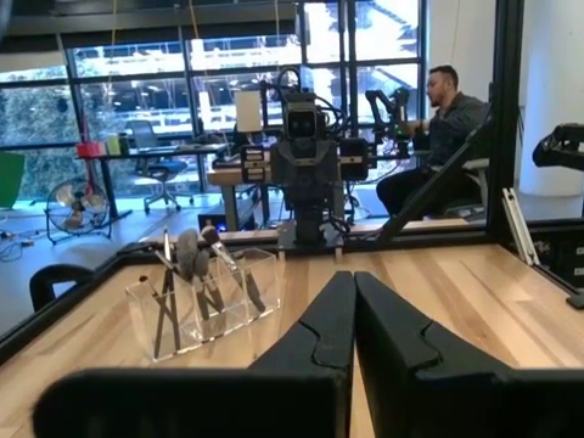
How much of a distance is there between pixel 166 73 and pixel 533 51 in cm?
361.4

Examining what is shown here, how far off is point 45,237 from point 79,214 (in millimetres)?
392

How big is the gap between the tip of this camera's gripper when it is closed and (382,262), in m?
0.61

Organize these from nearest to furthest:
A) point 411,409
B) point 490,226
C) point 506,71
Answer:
point 411,409 → point 506,71 → point 490,226

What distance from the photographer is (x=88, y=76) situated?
4.34 meters

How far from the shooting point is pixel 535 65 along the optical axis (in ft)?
11.25

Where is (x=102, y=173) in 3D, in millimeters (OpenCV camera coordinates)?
(-1950, -471, 4214)

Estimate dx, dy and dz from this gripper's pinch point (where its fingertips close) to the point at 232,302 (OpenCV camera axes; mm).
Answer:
(-94, 90, 417)

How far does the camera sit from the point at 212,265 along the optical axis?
1.688ft

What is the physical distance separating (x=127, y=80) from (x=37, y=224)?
174.8cm

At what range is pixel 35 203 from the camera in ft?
14.53

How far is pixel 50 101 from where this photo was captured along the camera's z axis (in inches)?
173.21

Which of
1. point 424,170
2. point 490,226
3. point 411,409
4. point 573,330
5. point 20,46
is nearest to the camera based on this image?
point 411,409

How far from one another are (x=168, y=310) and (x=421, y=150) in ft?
7.51

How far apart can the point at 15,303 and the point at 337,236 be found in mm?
2733

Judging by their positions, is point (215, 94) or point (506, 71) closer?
point (506, 71)

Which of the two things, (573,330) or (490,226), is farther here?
(490,226)

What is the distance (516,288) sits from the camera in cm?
55.5

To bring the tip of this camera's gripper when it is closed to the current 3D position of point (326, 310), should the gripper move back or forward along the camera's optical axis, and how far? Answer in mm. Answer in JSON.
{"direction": "back", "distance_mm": 29}

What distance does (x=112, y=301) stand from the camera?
636 millimetres

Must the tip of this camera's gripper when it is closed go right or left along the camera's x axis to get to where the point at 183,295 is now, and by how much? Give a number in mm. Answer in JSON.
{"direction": "left", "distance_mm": 148}

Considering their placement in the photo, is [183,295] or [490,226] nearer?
[183,295]

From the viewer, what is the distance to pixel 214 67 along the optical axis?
165.39 inches

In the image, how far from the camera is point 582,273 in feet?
2.39

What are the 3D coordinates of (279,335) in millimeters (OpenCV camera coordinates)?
(-15, 146, 496)

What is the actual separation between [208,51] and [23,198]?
2.57 metres

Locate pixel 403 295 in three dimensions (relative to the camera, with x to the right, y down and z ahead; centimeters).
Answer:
(16.5, 11.2, 57.1)
